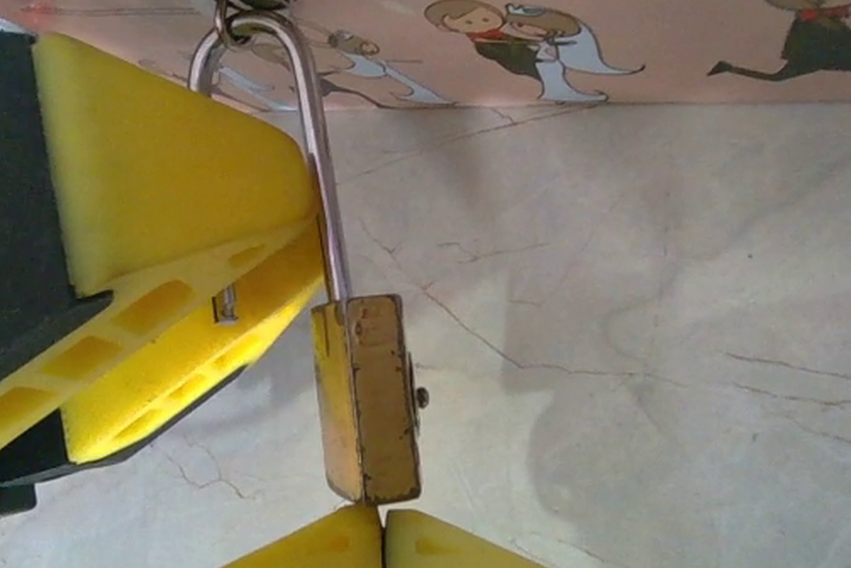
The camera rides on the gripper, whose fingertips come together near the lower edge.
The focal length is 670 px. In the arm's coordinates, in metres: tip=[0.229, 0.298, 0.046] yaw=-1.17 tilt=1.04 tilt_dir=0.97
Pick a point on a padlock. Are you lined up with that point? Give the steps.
Padlock: at (368, 394)
Going straight down, the gripper lands at: (521, 542)
Error right in the image ≈ 0.010 m (measured parallel to the ground, though from here the point appears left of the landing spot)
Error up in the image ≈ 0.018 m
Image right, in the arm's axes = (cos(yaw), sin(yaw)) = (cos(-1.17), sin(-1.17)) = (0.390, -0.921)
Image up, in the arm's axes = (-sin(yaw), cos(yaw)) = (0.921, 0.390)
Move = error right · image right + error up · image up = 0.010 · (0.390, -0.921) + 0.018 · (0.921, 0.390) = (0.020, -0.002) m
New position = tip + move = (0.229, 0.298) + (0.020, -0.002) = (0.249, 0.296) m
Distance to move = √(0.020² + (-0.002)²) = 0.02010 m
Lined up (within 0.02 m)? 0.02010 ≥ 0.02, so no
